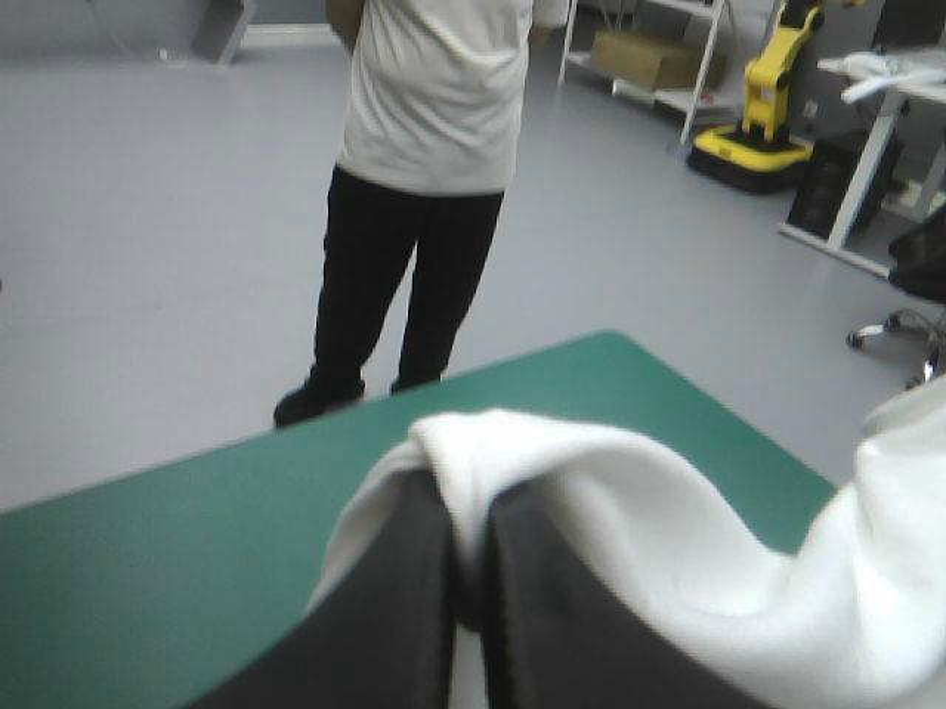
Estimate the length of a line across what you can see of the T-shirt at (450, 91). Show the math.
Actual size ≈ 33.2 cm
Edge pixels: (353, 78), (523, 101)
Size in pixels = sqrt((523 - 353)^2 + (101 - 78)^2) = 172 px
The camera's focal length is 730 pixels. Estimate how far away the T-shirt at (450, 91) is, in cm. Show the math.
Distance = focal length * actual size / size in pixels = 730 * 33.2 / 172 = 140.9 cm
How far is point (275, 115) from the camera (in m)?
4.059
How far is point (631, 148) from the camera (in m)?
4.209
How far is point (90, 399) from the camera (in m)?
2.015
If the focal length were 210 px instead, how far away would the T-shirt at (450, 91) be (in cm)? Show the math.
Distance = focal length * actual size / size in pixels = 210 * 33.2 / 172 = 40.5 cm
